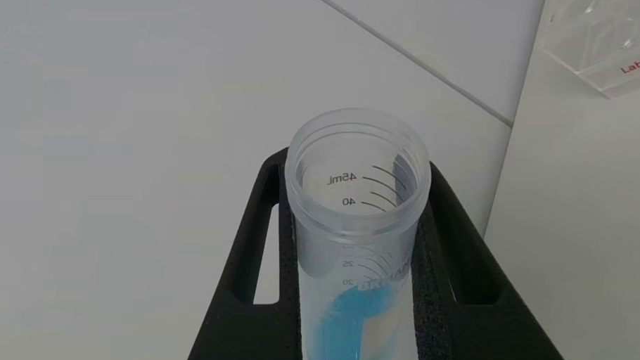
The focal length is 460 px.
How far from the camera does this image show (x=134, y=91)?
0.963 ft

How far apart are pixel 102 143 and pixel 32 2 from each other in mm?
96

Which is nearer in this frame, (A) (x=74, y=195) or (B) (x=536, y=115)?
(A) (x=74, y=195)

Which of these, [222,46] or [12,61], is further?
[222,46]

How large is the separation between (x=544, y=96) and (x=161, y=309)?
36.4cm

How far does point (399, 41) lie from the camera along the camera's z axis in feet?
1.296

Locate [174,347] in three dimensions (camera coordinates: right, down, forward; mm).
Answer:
(-91, 105, 280)

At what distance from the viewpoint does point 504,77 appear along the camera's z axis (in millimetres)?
444

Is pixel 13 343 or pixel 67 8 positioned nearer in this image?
pixel 13 343

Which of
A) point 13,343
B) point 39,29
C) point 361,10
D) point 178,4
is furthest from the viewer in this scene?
point 361,10

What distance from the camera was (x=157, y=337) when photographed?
0.907 ft

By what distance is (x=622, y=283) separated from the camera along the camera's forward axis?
28.1 cm

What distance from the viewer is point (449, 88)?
41.2cm

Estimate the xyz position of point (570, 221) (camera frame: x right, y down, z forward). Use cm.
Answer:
(18.2, 3.0, 33.3)

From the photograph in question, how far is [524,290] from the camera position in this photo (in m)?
0.349

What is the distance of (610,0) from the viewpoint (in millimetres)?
282

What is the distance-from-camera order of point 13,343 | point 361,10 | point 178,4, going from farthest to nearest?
point 361,10 > point 178,4 > point 13,343

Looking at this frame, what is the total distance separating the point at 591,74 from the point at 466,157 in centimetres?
11.6

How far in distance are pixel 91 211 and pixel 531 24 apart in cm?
44.7

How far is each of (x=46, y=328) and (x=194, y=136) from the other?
14.5cm

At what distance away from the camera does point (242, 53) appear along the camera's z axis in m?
0.331

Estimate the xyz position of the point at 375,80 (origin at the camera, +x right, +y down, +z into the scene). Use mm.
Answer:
(46, -83, 378)

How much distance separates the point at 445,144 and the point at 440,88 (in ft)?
0.167
